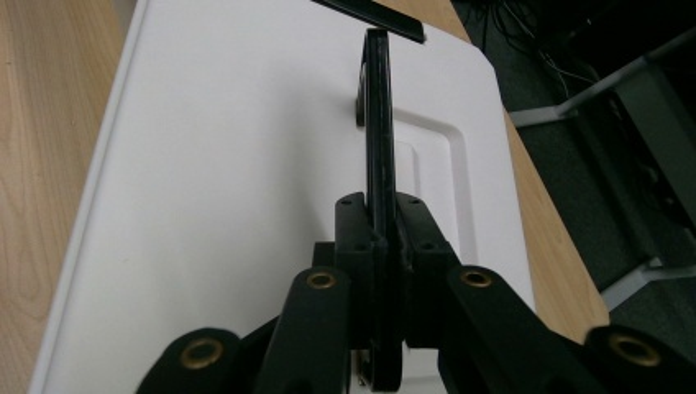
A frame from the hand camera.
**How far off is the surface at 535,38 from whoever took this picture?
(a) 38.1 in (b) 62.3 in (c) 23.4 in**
(b)

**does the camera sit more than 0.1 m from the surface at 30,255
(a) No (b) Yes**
(b)

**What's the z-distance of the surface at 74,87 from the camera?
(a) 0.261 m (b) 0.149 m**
(a)

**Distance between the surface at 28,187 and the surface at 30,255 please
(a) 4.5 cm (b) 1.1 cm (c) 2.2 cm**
(a)

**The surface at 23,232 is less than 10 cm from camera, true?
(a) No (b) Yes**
(a)

